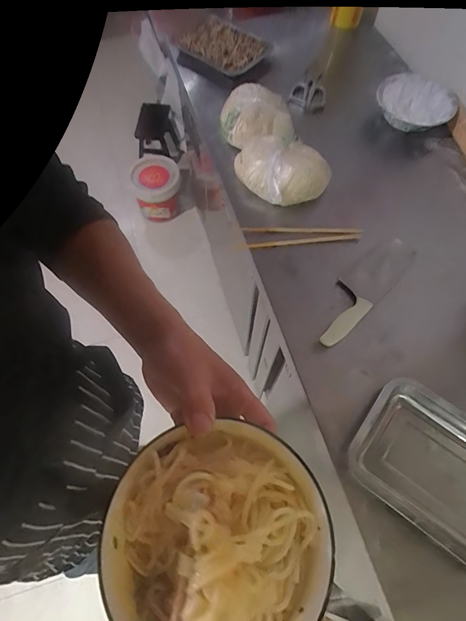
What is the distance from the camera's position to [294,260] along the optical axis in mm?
705

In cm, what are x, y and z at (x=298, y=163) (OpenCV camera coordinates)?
(12.5, -28.3, 70.3)

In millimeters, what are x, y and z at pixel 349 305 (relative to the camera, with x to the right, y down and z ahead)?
(211, -9, 665)

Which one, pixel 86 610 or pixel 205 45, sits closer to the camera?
pixel 205 45

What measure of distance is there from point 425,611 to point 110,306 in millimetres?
604

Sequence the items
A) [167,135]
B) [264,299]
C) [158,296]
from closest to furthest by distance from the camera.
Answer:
[158,296] < [264,299] < [167,135]

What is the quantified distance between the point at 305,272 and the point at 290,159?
22.0 cm

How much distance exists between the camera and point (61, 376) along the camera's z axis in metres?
0.424

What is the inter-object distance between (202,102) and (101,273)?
65.5 cm

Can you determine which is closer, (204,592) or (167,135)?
(204,592)

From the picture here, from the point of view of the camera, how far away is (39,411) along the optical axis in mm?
399

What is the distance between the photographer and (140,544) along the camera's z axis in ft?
0.817

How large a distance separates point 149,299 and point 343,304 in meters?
0.412

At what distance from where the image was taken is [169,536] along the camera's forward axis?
0.777ft

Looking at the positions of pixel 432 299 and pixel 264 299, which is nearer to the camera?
pixel 264 299

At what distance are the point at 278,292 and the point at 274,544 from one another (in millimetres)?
511

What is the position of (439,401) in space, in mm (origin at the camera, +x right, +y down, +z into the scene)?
(324, 144, 576)

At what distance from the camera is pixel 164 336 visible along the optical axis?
1.081ft

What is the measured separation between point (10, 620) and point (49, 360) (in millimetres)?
1274

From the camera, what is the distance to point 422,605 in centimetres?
52.2

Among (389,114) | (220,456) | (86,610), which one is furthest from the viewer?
(86,610)

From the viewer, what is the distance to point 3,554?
0.389 m

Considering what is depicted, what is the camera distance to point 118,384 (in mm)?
575
